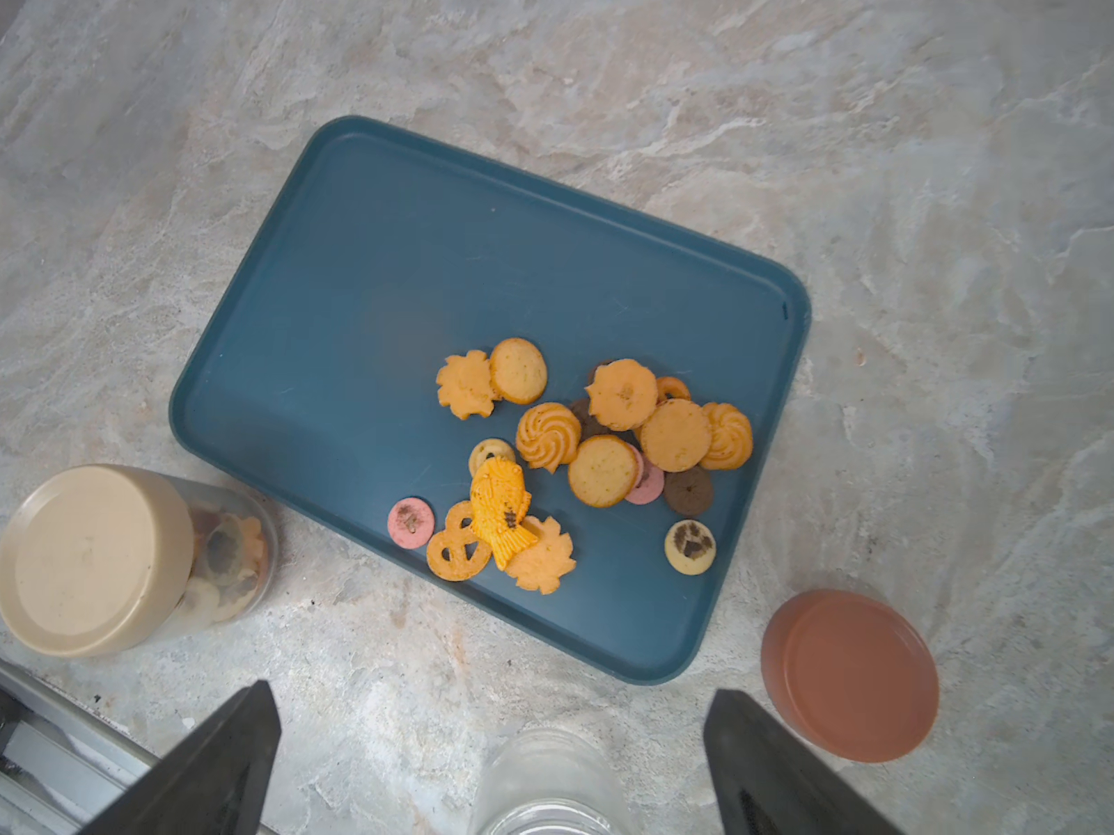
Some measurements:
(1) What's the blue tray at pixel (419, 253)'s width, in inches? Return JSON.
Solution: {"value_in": 11}
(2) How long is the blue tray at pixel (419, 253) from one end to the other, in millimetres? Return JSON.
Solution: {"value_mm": 390}
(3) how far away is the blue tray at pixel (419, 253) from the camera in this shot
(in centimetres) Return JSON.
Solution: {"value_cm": 35}
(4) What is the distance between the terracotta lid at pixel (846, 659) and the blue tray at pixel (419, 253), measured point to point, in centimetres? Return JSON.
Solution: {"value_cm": 36}
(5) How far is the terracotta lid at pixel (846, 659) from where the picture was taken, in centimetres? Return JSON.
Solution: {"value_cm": 26}
